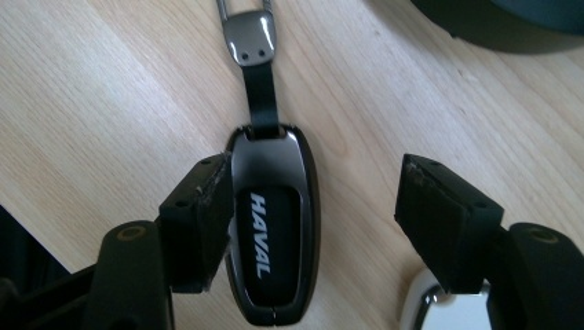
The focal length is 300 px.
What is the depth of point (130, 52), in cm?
12.5
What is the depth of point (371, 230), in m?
0.138
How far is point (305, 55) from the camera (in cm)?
12.7
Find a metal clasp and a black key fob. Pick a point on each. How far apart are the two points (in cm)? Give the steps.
Metal clasp: pixel (248, 26), depth ≈ 11.5 cm
Black key fob: pixel (274, 228), depth ≈ 12.1 cm
Offset in the image plane ≈ 8.0 cm
Depth offset = 12.1 - 11.5 = 0.6 cm
Distance = sqrt(offset in the image plane^2 + depth offset^2) = sqrt(8.0^2 + 0.6^2) = 8.0 cm
